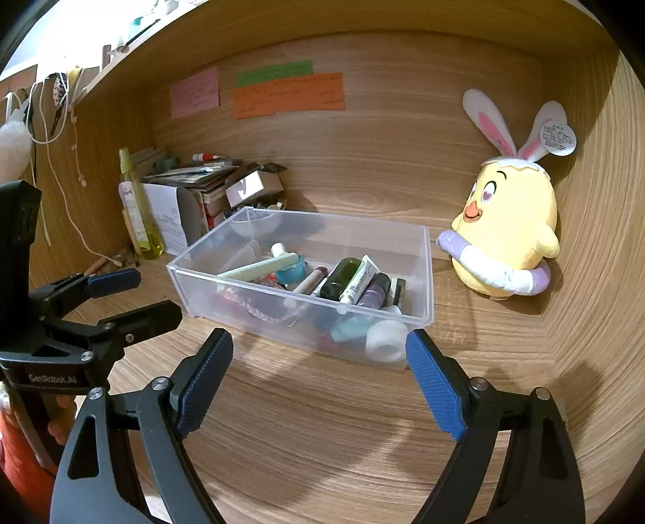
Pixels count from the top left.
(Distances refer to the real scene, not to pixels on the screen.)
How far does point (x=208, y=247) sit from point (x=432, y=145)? 346 mm.
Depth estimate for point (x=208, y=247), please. 287 mm.
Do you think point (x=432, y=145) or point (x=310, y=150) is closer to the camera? Point (x=432, y=145).
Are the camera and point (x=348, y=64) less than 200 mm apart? Nope.
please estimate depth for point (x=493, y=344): 214 mm.
